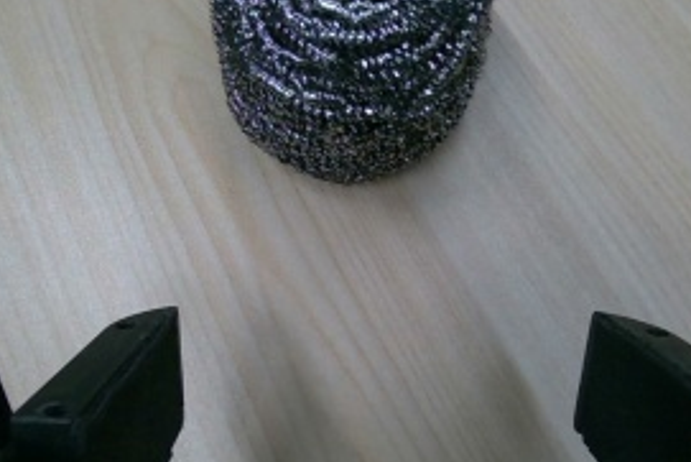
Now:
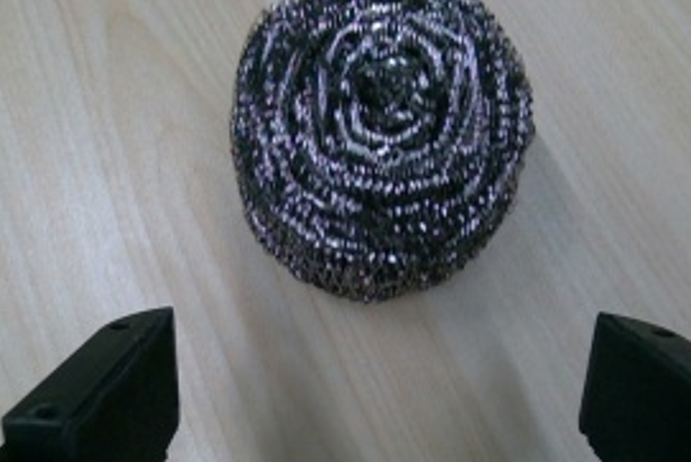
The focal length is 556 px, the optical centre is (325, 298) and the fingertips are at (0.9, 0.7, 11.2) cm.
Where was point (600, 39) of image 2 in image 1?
out of view
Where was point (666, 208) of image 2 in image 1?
[632, 85]
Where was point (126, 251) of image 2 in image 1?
[117, 160]
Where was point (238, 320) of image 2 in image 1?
[237, 239]
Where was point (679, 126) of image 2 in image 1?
[640, 11]
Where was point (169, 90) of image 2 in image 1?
[152, 8]
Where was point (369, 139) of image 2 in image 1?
out of view
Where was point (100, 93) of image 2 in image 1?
[86, 16]
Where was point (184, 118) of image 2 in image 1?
[168, 34]
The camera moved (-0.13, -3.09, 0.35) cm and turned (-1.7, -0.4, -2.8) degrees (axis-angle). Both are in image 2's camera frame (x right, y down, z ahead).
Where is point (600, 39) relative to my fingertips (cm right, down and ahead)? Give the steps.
Match in image 1: out of view, so can't triangulate
Depth ≈ 13.6 cm
Right of the camera = (x - centre x) · depth / focal length = (600 - 325) · 13.6 / 556 = 6.7 cm
Down from the camera = (y - centre y) · depth / focal length = (39 - 298) · 13.6 / 556 = -6.3 cm
Offset = (right, down, depth) - fingertips = (6.7, -6.3, 13.6) - (0.9, 0.7, 11.2) = (5.8, -7.0, 2.4) cm
Would the fingertips close on that exact spot? no
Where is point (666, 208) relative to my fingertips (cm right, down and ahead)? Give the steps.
Match in image 1: (632, 85)
Lens distortion: small
Without the rotation = (632, 85) rotated by (1.7, 0.4, 2.8) degrees = (651, 81)
Shift in y = 81 - 208 = -127 px
Pixels from centre = 81 - 298 = -217 px
Depth = (focal length · move down - pixels from centre · move ahead) / shift = (556 · (-3.09) - (-217) · 0.35) / (-127) = (-1718.04 - (-75.95)) / (-127) = -1642.09 / (-127) = 12.9 cm
Right of the camera = (x - centre x) · depth / focal length = (666 - 325) · 12.9 / 556 = 7.9 cm
Down from the camera = (y - centre y) · depth / focal length = (208 - 298) · 12.9 / 556 = -2.1 cm
Offset = (right, down, depth) - fingertips = (7.9, -2.1, 12.9) - (0.9, 0.7, 11.2) = (7.0, -2.8, 1.7) cm
Would the fingertips close on that exact spot? no
